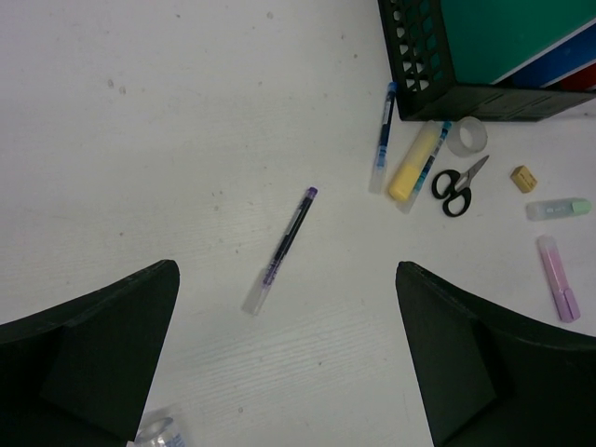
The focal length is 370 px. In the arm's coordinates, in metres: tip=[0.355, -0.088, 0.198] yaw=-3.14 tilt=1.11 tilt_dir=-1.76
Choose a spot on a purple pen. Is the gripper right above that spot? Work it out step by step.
Purple pen: pixel (284, 247)
Spot straight below the gripper: (215, 285)
Gap right in the picture: about 0.064 m
Gap up in the picture: about 0.038 m
Picture right, in the arm's axes = (cos(yaw), sin(yaw)) = (cos(-3.14), sin(-3.14)) = (-1.000, -0.002)
Picture up, in the arm's axes = (-sin(yaw), cos(yaw)) = (0.002, -1.000)
Move = gap right * picture right + gap up * picture up = 0.064 * (-1.000, -0.002) + 0.038 * (0.002, -1.000) = (-0.064, -0.038) m
New position = tip + move = (0.355, -0.088) + (-0.064, -0.038) = (0.291, -0.126) m
Length of the move = sqrt((-0.064)^2 + (-0.038)^2) = 0.074 m
Lined up (within 0.02 m)? 0.074 >= 0.02, so no
